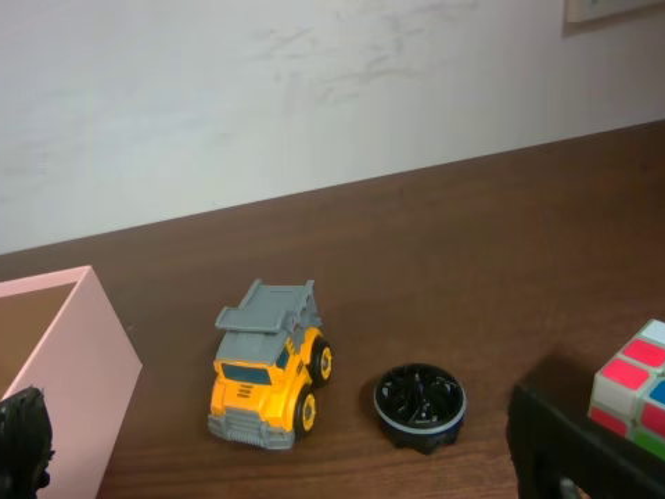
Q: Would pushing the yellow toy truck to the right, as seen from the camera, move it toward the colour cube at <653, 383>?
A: yes
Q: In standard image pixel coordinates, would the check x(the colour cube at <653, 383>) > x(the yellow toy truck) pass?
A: yes
